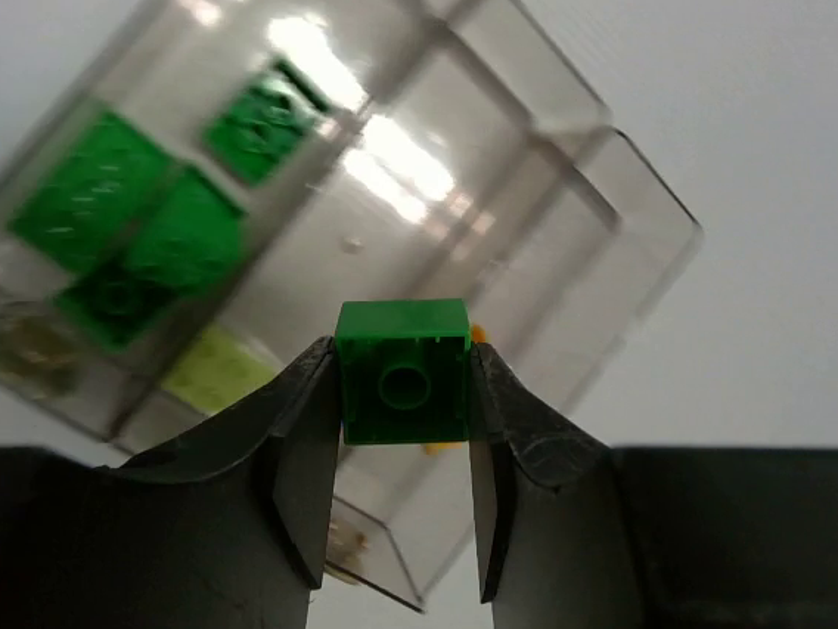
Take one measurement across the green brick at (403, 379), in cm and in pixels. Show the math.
True size: about 3.6 cm
Opposite edges: (401, 302), (405, 442)
Size in pixels = sqrt((405 - 401)^2 + (442 - 302)^2) = 140 px
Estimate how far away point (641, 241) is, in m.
0.342
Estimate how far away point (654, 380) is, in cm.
36.7
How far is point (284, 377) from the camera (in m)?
0.113
